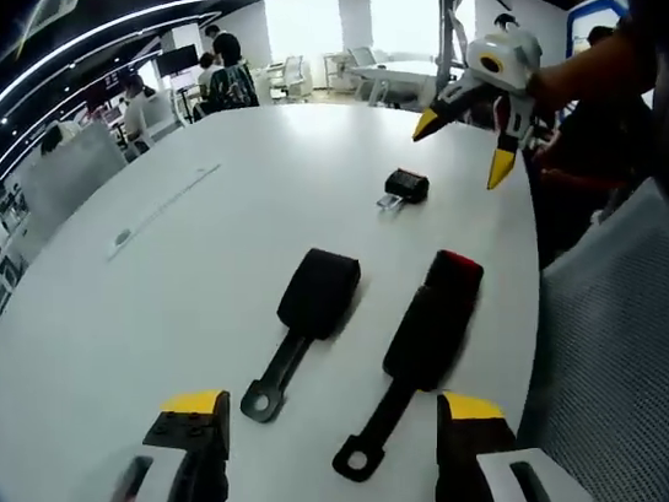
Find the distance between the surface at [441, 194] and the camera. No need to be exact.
0.35 m

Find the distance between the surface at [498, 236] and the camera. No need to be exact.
0.29 m

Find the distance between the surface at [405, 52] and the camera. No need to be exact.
2.52 m

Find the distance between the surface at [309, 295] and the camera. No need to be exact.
0.22 m

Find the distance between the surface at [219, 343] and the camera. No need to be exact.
0.21 m

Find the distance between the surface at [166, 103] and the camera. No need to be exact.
1.83 m

